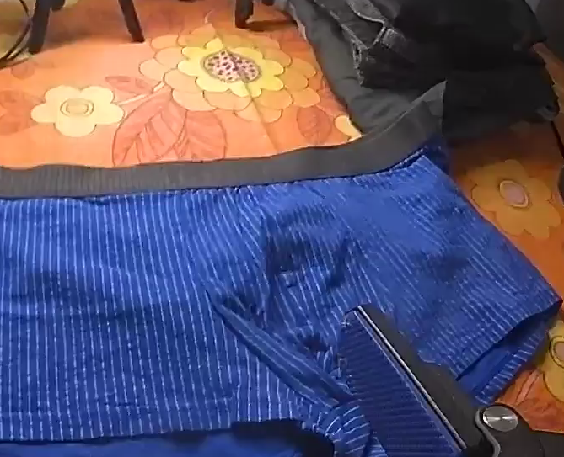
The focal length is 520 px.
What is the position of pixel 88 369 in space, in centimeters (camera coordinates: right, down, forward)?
(-9.2, 7.3, 24.0)

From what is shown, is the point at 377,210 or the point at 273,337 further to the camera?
the point at 377,210

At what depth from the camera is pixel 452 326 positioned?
1.035 ft

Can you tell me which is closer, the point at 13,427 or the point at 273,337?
the point at 13,427

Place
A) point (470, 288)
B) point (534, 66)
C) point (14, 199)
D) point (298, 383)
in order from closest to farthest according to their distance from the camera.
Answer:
point (298, 383), point (14, 199), point (470, 288), point (534, 66)

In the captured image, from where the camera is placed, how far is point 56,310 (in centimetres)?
25.5

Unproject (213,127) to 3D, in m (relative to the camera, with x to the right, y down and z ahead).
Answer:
(-0.053, -0.080, 0.404)

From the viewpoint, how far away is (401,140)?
40.6 centimetres

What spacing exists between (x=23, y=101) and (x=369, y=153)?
0.288 metres

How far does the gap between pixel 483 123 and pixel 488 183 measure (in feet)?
0.188

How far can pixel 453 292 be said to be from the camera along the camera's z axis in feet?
1.093

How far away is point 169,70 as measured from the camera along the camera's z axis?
1.478 feet

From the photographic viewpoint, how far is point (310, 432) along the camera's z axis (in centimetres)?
22.7

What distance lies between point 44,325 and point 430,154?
303 mm

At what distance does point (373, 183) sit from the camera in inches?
15.39

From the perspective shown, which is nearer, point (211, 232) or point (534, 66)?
point (211, 232)

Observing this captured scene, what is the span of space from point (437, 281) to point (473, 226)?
5.9cm

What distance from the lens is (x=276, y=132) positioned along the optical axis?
417 millimetres

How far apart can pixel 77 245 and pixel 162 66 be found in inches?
9.21

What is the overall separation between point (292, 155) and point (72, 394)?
239 millimetres

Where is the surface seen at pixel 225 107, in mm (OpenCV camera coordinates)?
(-46, -101, 426)

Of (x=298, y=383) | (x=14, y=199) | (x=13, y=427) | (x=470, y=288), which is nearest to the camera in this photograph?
(x=13, y=427)

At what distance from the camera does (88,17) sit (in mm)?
500
